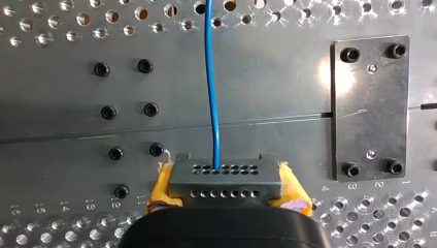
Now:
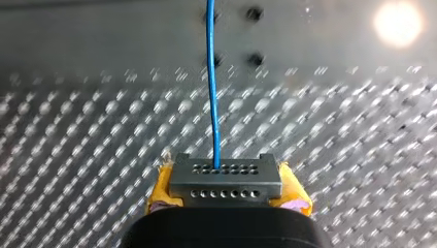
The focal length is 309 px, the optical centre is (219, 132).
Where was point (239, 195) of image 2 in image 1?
moved
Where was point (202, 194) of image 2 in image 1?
moved
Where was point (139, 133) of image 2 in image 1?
out of view
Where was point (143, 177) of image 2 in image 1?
out of view
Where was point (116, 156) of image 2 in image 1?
out of view
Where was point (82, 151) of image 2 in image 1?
out of view
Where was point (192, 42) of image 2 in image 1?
[98, 176]
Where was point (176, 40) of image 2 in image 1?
[83, 175]
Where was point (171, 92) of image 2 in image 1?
[81, 221]
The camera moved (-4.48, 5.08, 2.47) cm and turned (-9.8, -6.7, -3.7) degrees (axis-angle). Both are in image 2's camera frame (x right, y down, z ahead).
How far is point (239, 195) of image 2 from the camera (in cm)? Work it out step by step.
Same point in image 1: it moved, so can't triangulate
Estimated depth ≈ 11.2 cm
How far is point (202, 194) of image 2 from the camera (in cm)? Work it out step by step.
Same point in image 1: it moved, so can't triangulate
Estimated depth ≈ 11.3 cm
